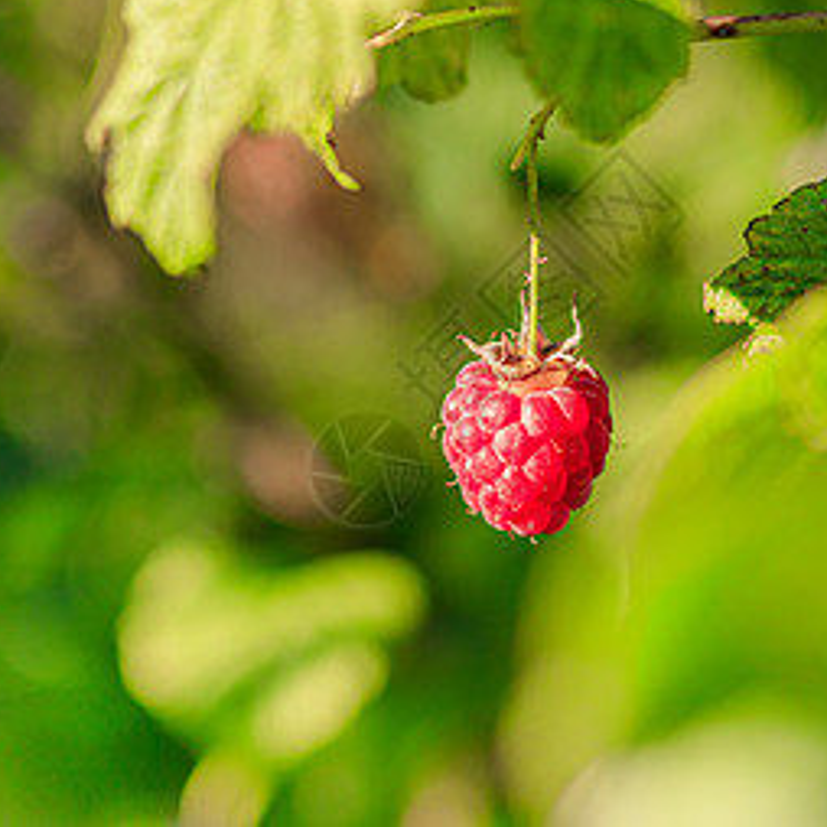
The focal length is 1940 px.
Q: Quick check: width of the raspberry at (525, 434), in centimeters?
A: That'd be about 1.8 centimeters.
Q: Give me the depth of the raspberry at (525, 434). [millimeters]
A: Estimated at 212 millimeters.
